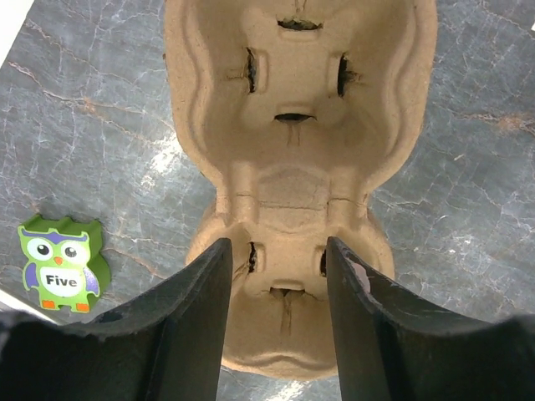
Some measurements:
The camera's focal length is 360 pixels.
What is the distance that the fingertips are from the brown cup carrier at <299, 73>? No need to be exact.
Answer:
The brown cup carrier at <299, 73> sits 91 millimetres from the gripper's fingertips.
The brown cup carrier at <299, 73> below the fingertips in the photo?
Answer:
No.
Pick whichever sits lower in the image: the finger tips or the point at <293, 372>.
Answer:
In the image, the point at <293, 372> appears lower than the finger tips.
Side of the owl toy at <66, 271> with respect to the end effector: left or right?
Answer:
The owl toy at <66, 271> is positioned to the gripper's left.
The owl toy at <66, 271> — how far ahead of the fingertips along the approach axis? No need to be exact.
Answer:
In the gripper's forward direction, the gap from the tips to the owl toy at <66, 271> measures 43 millimetres.
